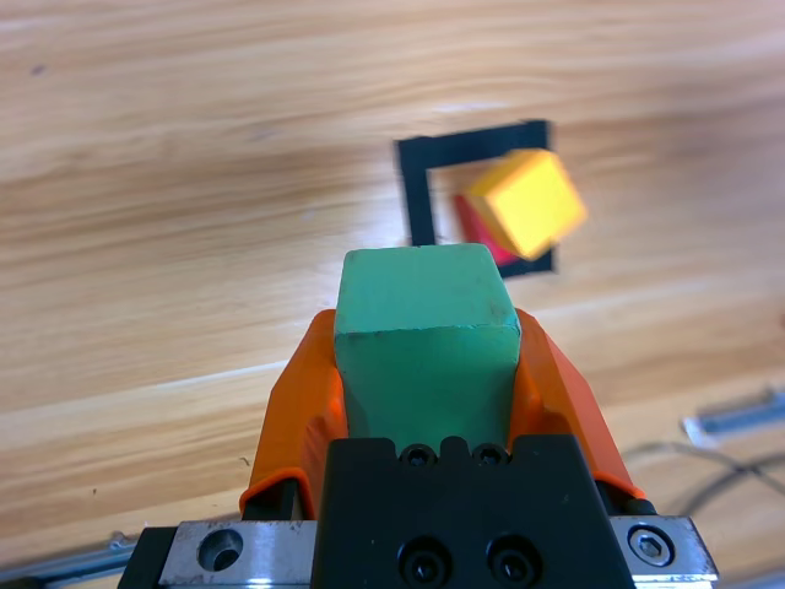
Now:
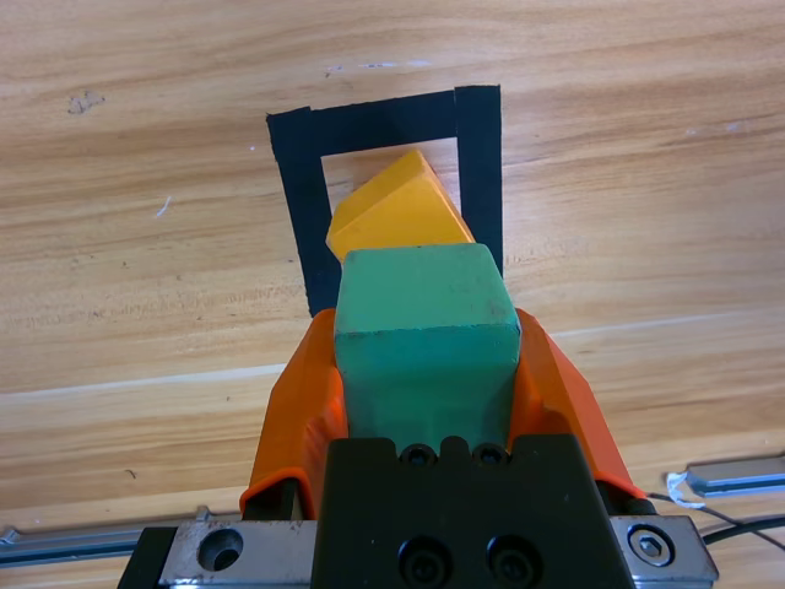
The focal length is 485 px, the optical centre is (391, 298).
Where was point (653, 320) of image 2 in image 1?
[659, 287]
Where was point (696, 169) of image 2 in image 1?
[676, 173]
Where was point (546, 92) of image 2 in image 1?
[579, 123]
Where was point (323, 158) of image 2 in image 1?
[427, 170]
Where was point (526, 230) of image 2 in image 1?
hidden
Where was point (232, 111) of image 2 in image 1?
[369, 138]
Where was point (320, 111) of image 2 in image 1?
[431, 137]
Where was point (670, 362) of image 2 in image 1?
[675, 321]
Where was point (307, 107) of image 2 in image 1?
[423, 135]
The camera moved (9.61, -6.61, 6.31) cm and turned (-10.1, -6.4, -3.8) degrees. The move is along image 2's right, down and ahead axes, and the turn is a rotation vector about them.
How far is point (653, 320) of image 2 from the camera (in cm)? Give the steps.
Same point in image 1: (659, 287)
Lens distortion: small
Without the rotation = (659, 287) rotated by (10.1, 6.4, 3.8) degrees = (743, 218)
Parallax in y = 218 - 320 = -102 px
Pixels from centre = 218 - 298 = -80 px
Depth = (focal length * move down - pixels from centre * move ahead) / parallax = (485 * (-6.61) - (-80) * 6.31) / (-102) = (-3205.85 - (-504.8)) / (-102) = -2701.05 / (-102) = 26.5 cm
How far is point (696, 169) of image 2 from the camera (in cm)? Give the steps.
Same point in image 1: (676, 173)
Lens distortion: small
Without the rotation = (676, 173) rotated by (10.1, 6.4, 3.8) degrees = (789, 86)
Parallax in x = 789 - 696 = 93 px
Pixels from centre = 789 - 391 = 398 px
Depth = (focal length * move right - pixels from centre * move ahead) / parallax = (485 * 9.61 - 398 * 6.31) / 93 = (4660.85 - 2511.38) / 93 = 2149.47 / 93 = 23.1 cm
